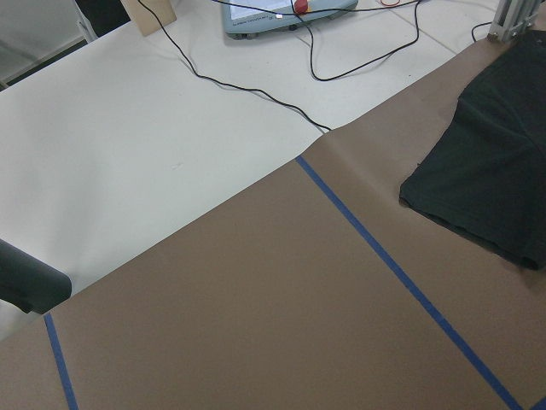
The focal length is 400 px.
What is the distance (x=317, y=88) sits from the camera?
0.779m

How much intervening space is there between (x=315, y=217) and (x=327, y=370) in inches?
7.40

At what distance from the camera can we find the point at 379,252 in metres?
0.486

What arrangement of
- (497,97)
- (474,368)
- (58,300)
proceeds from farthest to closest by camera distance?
(58,300) → (497,97) → (474,368)

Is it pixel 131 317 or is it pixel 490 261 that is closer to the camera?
pixel 490 261

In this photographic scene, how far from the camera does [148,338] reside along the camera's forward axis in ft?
1.589

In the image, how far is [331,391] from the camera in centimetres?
42.1

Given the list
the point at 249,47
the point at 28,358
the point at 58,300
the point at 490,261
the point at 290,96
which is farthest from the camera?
the point at 249,47

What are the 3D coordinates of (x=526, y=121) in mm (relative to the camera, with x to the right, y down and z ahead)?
(344, -116, 537)

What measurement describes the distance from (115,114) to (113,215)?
25.6cm

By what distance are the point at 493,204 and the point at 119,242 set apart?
57.0cm

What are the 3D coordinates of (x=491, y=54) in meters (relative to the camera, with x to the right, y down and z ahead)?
(0.335, -0.235, 0.608)

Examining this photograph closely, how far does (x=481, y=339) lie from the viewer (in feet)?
1.376

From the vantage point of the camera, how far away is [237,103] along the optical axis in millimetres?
796

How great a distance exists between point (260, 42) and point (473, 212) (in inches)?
23.66

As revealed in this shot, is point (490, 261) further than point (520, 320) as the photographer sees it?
Yes

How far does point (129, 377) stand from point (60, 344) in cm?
11.0

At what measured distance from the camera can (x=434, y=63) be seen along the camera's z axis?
0.759 m

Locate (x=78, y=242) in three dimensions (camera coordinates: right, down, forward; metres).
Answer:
(-0.340, 0.061, 0.693)

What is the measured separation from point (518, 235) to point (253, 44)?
2.149ft

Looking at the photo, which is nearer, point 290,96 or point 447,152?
point 447,152

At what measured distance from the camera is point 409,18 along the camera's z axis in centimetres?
83.1

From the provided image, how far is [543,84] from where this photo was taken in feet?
1.843
